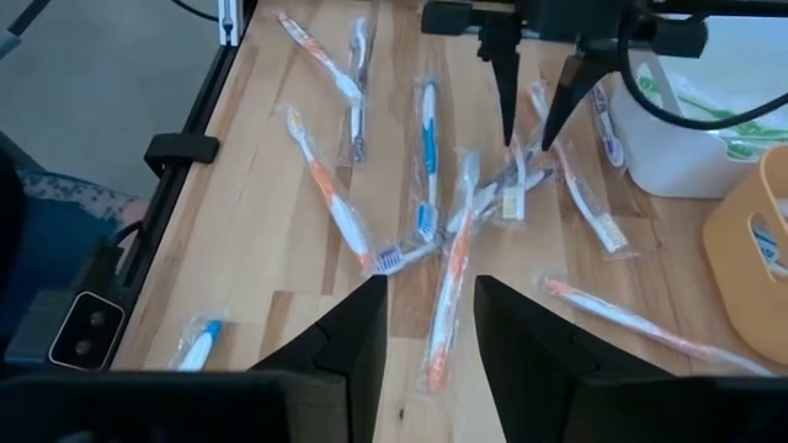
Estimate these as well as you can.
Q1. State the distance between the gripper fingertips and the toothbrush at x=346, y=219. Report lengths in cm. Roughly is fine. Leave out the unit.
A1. 19

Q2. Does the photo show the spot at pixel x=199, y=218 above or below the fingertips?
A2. above

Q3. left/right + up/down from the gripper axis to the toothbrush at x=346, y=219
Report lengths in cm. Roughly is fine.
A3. left by 5 / down by 5

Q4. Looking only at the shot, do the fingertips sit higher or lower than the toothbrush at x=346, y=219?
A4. lower

